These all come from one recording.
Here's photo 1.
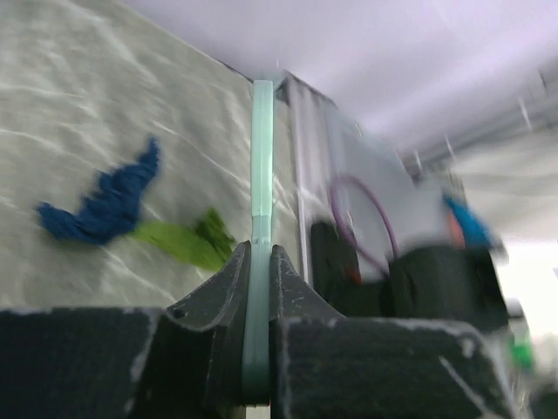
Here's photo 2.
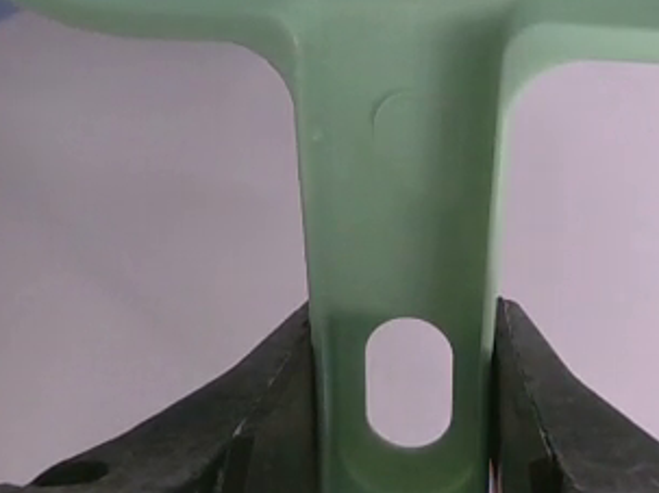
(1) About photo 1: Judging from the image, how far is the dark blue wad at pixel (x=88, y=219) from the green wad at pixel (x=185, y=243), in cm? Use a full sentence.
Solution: The straight-line distance between the dark blue wad at pixel (x=88, y=219) and the green wad at pixel (x=185, y=243) is 6.6 centimeters.
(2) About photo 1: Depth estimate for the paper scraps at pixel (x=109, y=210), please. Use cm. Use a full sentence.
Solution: The depth at the paper scraps at pixel (x=109, y=210) is 21.2 centimeters.
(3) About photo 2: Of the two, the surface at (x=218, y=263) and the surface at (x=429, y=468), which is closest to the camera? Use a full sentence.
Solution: Looking at the surface at (x=218, y=263) and the surface at (x=429, y=468), what sits nearer the lens is the surface at (x=429, y=468).
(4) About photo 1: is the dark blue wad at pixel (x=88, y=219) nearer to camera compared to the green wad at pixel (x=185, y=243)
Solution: Yes
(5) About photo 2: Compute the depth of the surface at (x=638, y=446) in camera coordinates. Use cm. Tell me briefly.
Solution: The depth at the surface at (x=638, y=446) is 8.2 centimeters.
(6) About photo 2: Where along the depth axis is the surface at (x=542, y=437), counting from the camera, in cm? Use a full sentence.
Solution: The distance between the camera and the surface at (x=542, y=437) comes out to 8.6 centimeters.
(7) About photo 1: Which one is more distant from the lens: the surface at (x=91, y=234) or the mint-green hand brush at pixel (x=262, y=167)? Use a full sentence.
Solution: Of the surface at (x=91, y=234) and the mint-green hand brush at pixel (x=262, y=167), the one with the larger depth is the surface at (x=91, y=234).
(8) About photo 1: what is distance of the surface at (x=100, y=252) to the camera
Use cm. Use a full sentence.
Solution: Seen from the camera, the surface at (x=100, y=252) lies at a depth of 21.0 centimeters.
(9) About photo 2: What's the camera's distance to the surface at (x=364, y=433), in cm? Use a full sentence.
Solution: Measured from the camera, the surface at (x=364, y=433) is 12.7 centimeters away.
